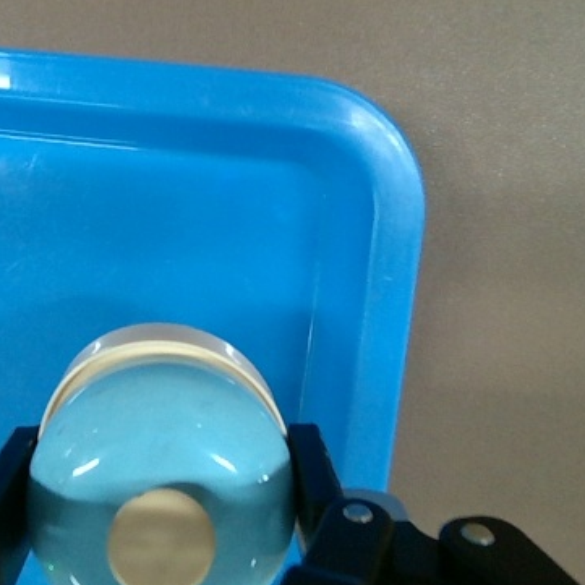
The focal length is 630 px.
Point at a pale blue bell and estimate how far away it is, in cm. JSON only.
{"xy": [162, 433], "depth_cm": 12.1}
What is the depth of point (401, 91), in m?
0.197
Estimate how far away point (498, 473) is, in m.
0.208
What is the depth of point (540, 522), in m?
0.209
